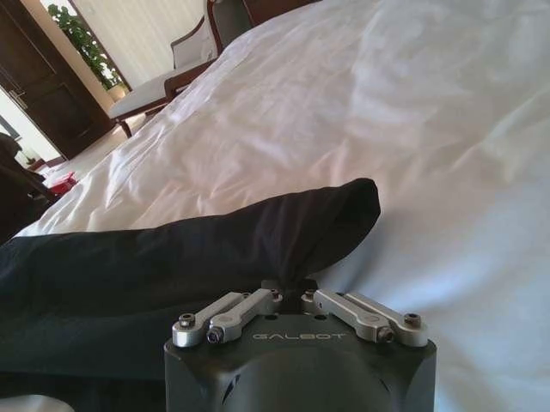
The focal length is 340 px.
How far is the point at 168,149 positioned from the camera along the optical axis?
62.5 centimetres

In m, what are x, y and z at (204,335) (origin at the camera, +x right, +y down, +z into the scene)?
(-0.026, 0.049, 0.129)

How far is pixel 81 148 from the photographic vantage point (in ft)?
14.982

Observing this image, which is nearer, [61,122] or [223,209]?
[223,209]

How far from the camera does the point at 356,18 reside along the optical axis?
812 millimetres

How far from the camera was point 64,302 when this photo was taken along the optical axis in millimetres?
354

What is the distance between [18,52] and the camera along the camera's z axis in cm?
403.1

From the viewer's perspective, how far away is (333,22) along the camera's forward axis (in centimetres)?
86.3

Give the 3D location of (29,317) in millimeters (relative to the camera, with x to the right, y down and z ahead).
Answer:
(-257, 115, 354)

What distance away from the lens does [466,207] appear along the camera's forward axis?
237 mm

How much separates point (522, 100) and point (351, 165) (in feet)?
0.540

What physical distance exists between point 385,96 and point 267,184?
0.200m

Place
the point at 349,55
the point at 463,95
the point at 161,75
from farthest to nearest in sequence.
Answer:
the point at 161,75 > the point at 349,55 > the point at 463,95

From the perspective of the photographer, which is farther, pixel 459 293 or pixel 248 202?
pixel 248 202

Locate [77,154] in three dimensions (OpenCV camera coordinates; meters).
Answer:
(-2.624, -0.735, 4.522)

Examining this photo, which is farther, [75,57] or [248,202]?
[75,57]

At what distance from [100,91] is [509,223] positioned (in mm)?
5611

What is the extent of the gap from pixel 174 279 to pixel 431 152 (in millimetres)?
265

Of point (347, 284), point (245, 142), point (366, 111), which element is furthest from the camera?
point (245, 142)

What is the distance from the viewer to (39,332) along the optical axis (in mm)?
316

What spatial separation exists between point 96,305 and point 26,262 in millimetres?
152

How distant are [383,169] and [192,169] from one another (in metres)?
0.318

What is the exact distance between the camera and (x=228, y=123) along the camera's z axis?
622mm
